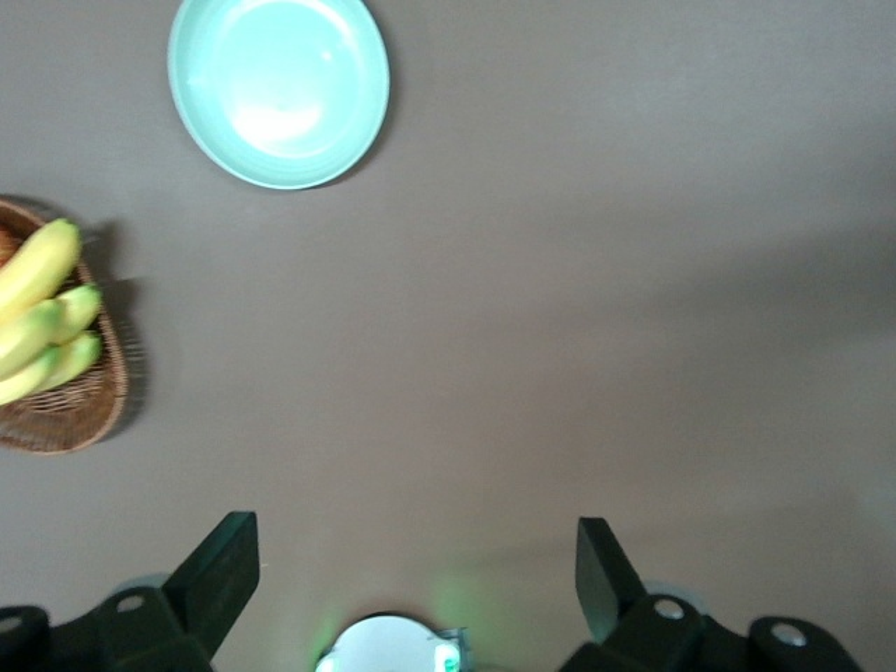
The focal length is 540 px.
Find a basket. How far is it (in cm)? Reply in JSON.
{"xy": [66, 419], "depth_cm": 60.5}
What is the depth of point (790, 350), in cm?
61.4
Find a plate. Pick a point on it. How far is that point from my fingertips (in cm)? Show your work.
Where the fingertips would meet: at (418, 547), depth ≈ 16.4 cm
Plate: at (277, 80), depth ≈ 51.4 cm
Ahead = object depth - fingertip depth = 51.4 - 16.4 = 35.0 cm
Right of the fingertips ≈ -15.6 cm
Down from the fingertips ≈ -31.2 cm
Straight-line distance = √(ahead² + right² + down²) = √(35.0² + (-15.6)² + (-31.2)²) = 49.4 cm
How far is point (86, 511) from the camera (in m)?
0.65
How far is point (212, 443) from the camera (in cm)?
63.0
